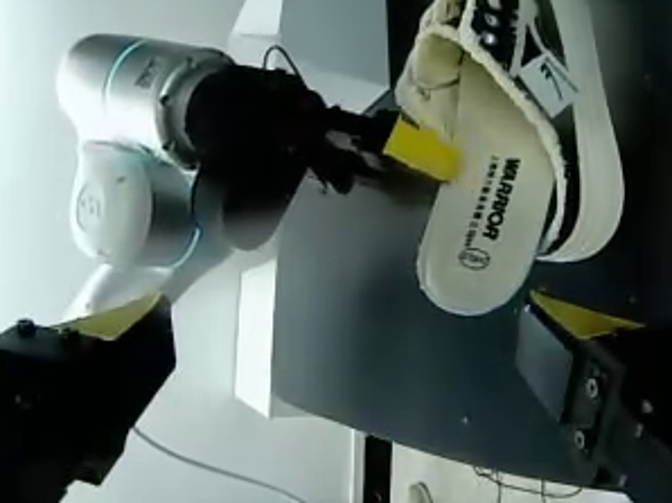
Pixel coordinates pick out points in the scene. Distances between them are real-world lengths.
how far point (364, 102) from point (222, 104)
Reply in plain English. Roughly 29.6 centimetres.
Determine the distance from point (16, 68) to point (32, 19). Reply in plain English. I'd say 22.7 centimetres.
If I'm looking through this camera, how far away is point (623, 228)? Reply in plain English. Somewhere near 24.0 centimetres.
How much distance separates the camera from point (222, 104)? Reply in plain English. Roughly 29.5 centimetres.
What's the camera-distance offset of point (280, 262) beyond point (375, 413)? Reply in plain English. Close to 34.7 centimetres.
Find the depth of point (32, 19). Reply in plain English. It's roughly 143.3 centimetres from the lens.
